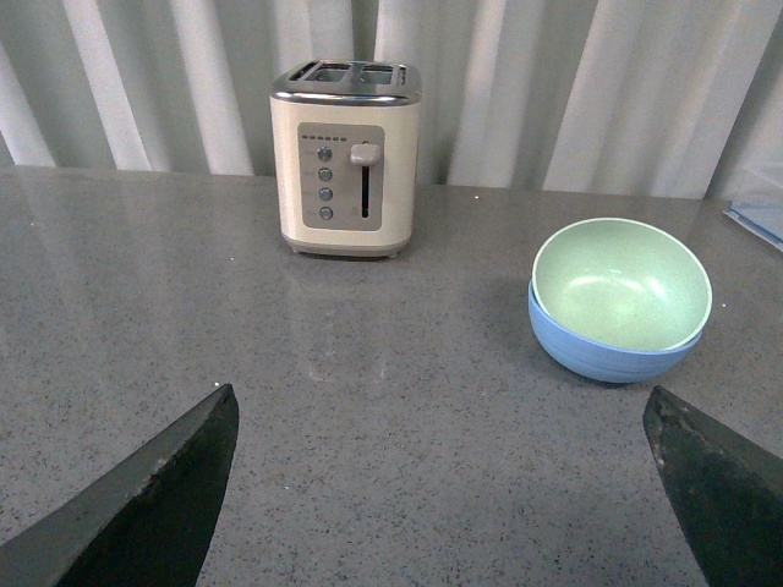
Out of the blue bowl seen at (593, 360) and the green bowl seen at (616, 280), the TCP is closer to the blue bowl.
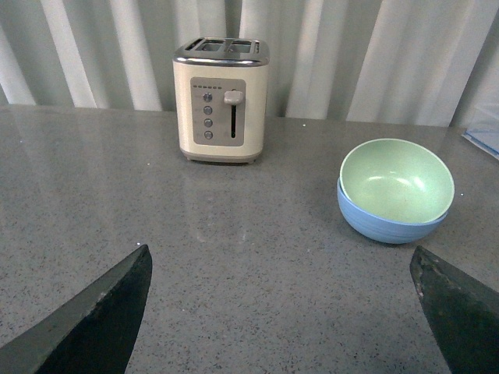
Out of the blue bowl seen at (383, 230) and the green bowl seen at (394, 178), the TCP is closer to the blue bowl.
